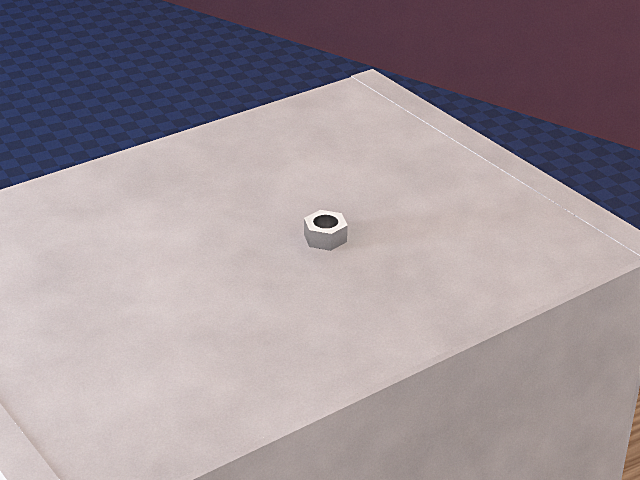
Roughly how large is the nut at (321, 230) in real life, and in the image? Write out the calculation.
Actual span ~ 2.1 cm
Endpoints: (304, 230), (346, 230)
Apparent span = 346 - 304 = 42 px
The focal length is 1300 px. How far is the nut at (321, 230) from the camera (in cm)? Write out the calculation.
Depth = focal length * actual span / apparent span = 1300 * 2.1 / 42 = 65.0 cm
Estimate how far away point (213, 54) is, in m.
3.71
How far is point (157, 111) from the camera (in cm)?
341.9
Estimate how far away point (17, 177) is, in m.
3.13
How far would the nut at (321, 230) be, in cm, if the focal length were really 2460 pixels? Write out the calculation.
Depth = focal length * actual span / apparent span = 2460 * 2.1 / 42 = 123.0 cm
